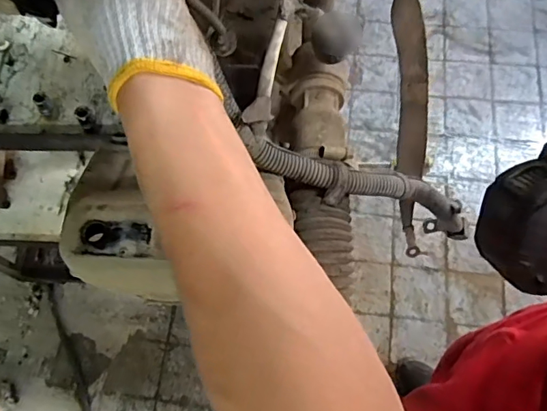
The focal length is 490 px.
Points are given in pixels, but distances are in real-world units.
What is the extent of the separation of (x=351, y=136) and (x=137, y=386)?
103.0cm

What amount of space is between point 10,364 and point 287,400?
1441 millimetres

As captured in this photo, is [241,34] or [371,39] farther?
[371,39]

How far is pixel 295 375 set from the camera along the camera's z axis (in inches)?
8.58

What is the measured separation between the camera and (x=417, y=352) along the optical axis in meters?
1.370

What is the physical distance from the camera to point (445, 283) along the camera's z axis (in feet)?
4.761

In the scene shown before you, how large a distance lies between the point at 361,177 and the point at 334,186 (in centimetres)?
2.7

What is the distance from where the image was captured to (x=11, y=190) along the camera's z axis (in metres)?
1.130

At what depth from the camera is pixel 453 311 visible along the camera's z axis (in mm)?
1421

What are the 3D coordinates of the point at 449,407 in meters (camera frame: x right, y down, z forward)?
(0.178, 0.206, 0.499)

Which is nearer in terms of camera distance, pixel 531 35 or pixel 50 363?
pixel 50 363

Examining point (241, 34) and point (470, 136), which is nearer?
point (241, 34)

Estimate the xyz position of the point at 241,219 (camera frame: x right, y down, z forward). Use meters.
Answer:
(-0.017, 0.007, 0.254)

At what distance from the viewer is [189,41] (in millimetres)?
284

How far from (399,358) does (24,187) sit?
1.076 metres

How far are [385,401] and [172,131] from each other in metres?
0.173

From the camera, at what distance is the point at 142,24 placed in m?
0.264

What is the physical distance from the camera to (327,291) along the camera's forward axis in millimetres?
260

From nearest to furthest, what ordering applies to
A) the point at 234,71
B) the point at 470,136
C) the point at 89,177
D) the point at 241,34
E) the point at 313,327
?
the point at 313,327
the point at 89,177
the point at 234,71
the point at 241,34
the point at 470,136

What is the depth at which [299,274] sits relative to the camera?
0.838 ft

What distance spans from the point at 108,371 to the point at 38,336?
0.252 metres

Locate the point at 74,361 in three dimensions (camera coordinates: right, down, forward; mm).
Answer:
(-575, 451, 1364)

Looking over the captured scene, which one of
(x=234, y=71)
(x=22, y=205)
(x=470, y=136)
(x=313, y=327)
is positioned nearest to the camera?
(x=313, y=327)
